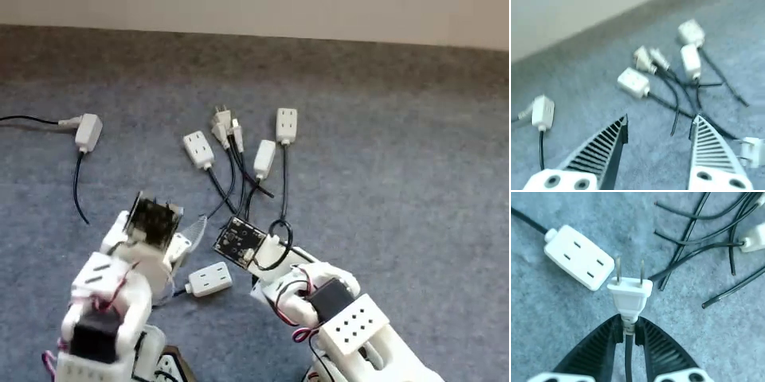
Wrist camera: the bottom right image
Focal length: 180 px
depth to the white outlet socket at <579, 257> = 13.6 cm
pixel <654, 356> distance from viewpoint = 9.0 cm
which nearer pixel <740, 280> vs pixel <637, 306> = pixel <637, 306>
point-to-point distance pixel <671, 265>–the white outlet socket at <579, 257> = 8.2 cm
estimated depth of pixel <671, 265> = 17.0 cm
